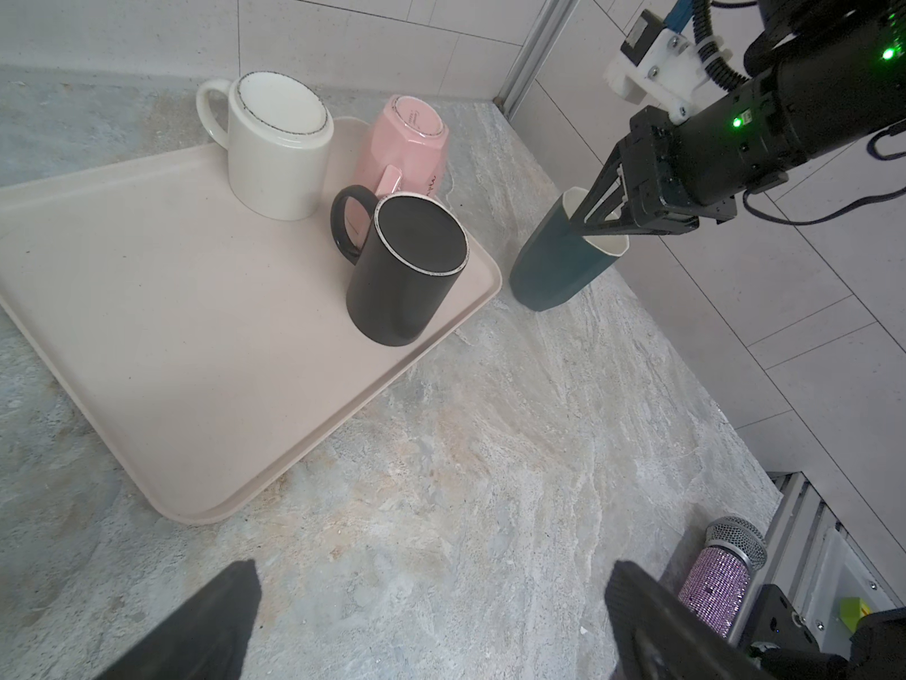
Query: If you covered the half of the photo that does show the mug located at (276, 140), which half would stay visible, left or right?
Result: right
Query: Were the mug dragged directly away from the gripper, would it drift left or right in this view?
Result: left
